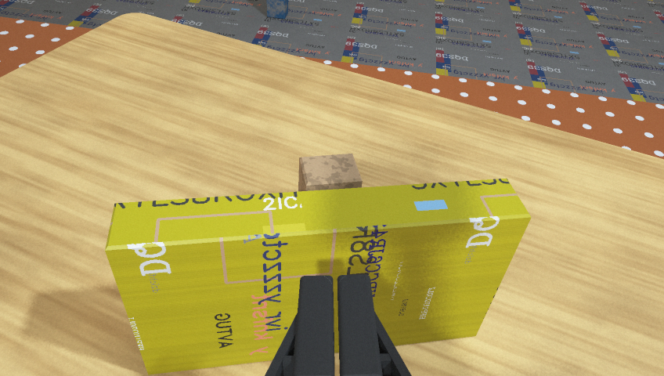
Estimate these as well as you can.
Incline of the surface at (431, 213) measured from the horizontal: 0°
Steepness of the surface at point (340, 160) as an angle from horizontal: 0°
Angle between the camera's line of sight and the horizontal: 42°
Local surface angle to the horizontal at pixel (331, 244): 90°
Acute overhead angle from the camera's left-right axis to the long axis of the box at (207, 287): 10°
